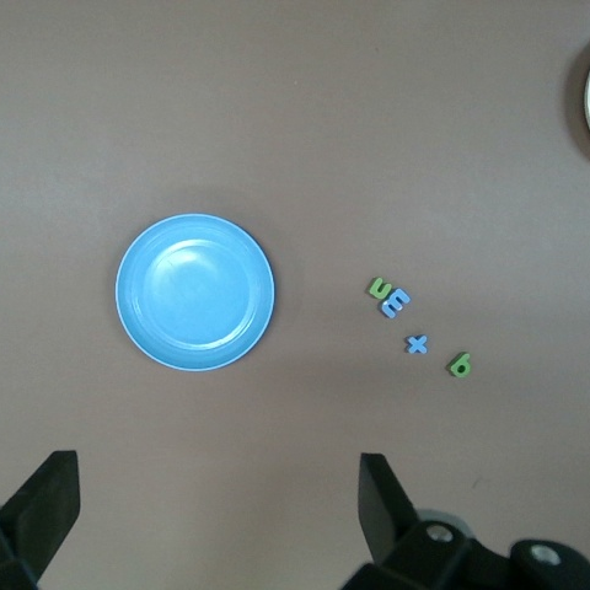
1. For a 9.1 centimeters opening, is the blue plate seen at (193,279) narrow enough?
no
